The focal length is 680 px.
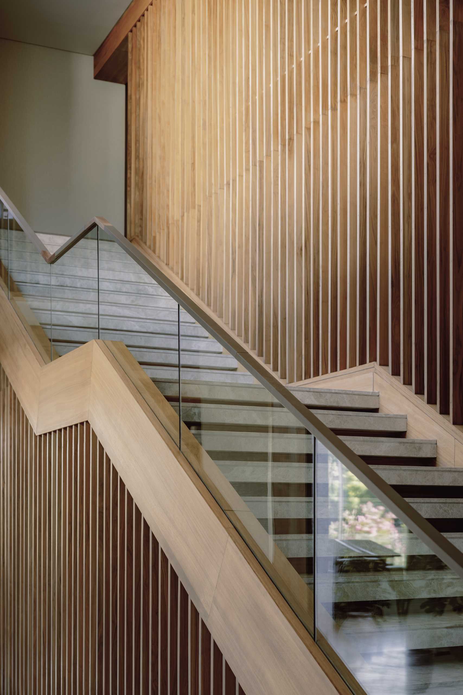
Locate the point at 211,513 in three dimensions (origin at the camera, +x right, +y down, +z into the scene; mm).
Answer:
(-65, 546, 2248)

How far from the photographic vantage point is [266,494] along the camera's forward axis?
2.01 meters

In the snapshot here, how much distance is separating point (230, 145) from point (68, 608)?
11.9ft

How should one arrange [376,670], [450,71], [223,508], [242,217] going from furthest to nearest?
[242,217] → [450,71] → [223,508] → [376,670]

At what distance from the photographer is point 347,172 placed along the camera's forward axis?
4.11 metres

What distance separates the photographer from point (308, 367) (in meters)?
4.39

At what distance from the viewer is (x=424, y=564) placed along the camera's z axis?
1490 mm

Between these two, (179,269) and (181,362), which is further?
(179,269)

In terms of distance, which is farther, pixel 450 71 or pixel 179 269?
pixel 179 269

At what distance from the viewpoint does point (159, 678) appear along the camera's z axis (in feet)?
8.43

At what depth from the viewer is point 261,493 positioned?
2.05 m

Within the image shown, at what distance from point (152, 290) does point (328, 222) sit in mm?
1738

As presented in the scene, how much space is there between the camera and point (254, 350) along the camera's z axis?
4957mm

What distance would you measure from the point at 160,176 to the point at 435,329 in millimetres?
3880

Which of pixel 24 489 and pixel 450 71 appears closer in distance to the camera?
pixel 450 71

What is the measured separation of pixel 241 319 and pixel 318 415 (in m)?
1.77

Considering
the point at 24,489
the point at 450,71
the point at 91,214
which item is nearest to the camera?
the point at 450,71

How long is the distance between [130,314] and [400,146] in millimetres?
1789

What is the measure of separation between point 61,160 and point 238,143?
13.0ft

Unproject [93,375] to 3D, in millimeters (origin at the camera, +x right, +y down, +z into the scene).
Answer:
(-646, 129, 3201)

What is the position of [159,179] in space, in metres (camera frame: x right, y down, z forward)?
(-0.71, -1.65, 6.66)

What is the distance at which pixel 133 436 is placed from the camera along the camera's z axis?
2.79 m

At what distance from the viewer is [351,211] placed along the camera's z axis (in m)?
4.05
